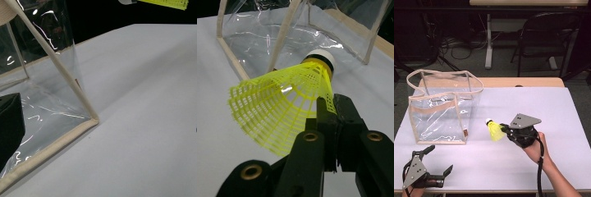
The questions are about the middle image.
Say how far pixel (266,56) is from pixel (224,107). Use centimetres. roughly 14.0 cm
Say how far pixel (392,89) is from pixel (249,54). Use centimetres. roughly 28.7 cm
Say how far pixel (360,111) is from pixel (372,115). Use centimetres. roughly 2.0 cm
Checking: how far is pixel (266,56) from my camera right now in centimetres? That's 36.4 cm.
